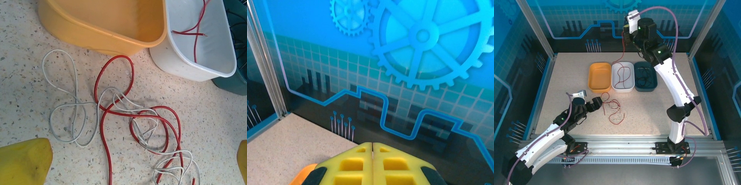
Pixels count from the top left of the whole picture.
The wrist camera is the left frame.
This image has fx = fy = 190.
### distance left right from fingers to the orange bin @ (108,37)?
(A) 4.0 cm right
(B) 4.0 cm left
B

### The orange bin @ (108,37) — how far ahead of the fingertips along the approach axis?
(A) 13.6 cm
(B) 7.7 cm
A

